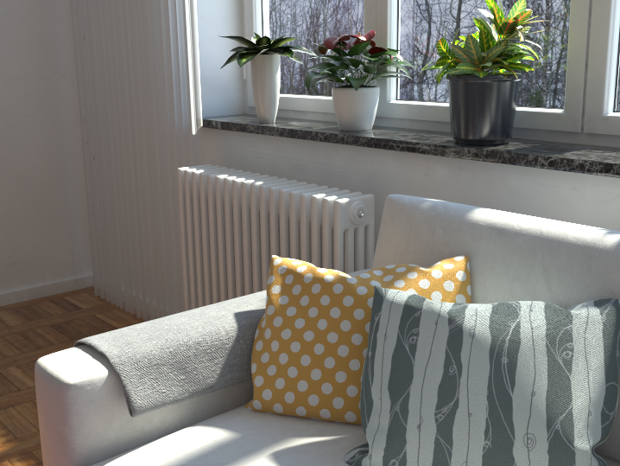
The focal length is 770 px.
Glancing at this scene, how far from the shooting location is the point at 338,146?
2.41 meters

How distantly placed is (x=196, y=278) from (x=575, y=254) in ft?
5.39

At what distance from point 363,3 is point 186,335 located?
1410mm

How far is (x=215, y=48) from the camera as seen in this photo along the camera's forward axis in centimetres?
299

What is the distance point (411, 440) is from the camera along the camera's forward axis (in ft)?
4.25

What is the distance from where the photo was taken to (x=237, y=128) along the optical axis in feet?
9.04

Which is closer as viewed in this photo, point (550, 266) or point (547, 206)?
point (550, 266)

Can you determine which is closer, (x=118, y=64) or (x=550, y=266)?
(x=550, y=266)

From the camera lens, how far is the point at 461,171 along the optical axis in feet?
6.74

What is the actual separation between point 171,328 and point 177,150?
1483 mm

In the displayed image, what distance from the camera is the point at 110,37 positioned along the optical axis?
10.8 feet

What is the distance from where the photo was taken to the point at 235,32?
9.97ft

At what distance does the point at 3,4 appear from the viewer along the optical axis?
349cm

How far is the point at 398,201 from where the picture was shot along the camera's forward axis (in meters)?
1.83

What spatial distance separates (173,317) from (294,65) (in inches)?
58.4

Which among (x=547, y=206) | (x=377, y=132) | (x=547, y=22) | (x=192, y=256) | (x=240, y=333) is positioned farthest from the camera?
(x=192, y=256)

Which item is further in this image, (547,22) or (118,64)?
(118,64)

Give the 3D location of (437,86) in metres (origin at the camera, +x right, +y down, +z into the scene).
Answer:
(0.40, -0.46, 2.40)

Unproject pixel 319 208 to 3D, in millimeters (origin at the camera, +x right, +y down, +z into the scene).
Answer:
(26, -70, 2208)

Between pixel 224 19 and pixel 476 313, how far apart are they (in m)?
2.01

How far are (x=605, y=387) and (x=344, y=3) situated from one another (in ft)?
5.78

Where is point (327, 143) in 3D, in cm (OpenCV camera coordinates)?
(6, -28, 245)

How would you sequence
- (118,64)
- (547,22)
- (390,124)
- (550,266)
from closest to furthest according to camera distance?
(550,266)
(547,22)
(390,124)
(118,64)
